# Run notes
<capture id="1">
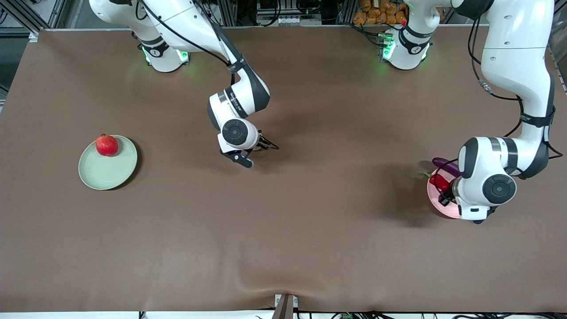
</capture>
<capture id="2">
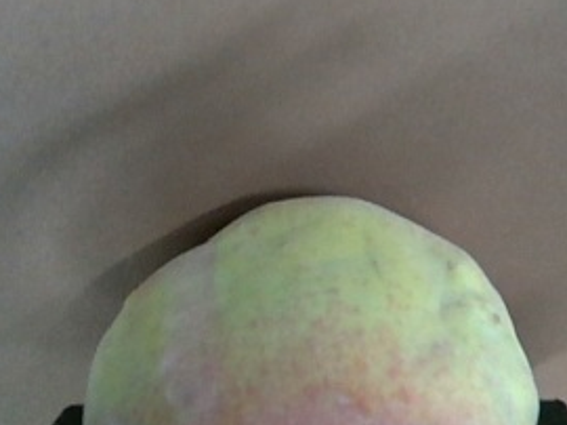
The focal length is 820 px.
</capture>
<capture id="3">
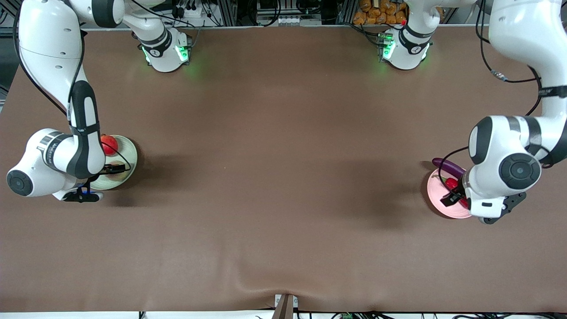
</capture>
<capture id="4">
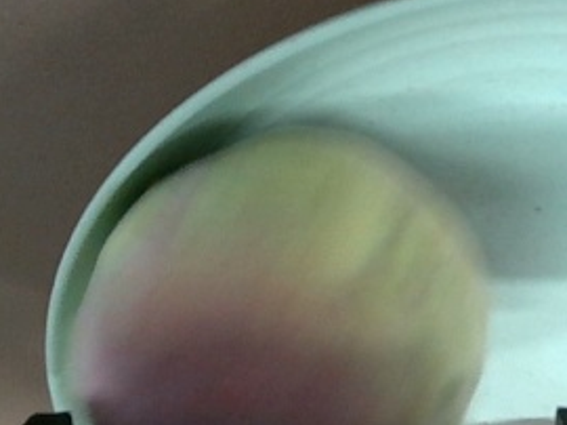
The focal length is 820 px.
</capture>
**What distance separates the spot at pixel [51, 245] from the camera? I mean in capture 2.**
16.1 centimeters.

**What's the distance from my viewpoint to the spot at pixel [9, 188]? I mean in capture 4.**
20.0 centimeters.

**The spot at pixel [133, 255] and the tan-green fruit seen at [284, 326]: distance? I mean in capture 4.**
3.2 centimeters.

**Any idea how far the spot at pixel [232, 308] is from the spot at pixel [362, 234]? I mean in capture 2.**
2.6 centimeters.

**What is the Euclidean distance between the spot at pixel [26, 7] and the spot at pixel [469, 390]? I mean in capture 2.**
9.5 centimeters.

